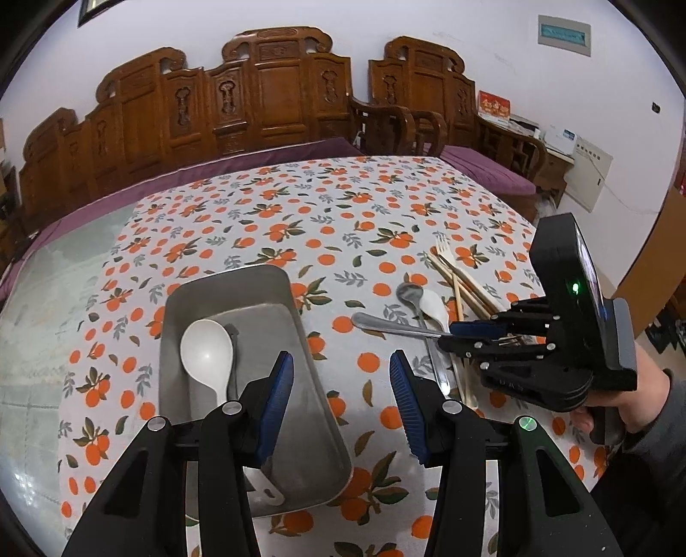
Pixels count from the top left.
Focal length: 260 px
Q: Now determine: the spot at (524, 256) or the spot at (442, 358), which is farther from the camera?
A: It's the spot at (524, 256).
Q: How much farther off is the spot at (504, 247) than the spot at (410, 318)? Roughly is fine.
A: Something like 11 cm.
Q: For this image, determine the depth of the spot at (384, 464). Roughly is fine.
A: It's 17 cm away.
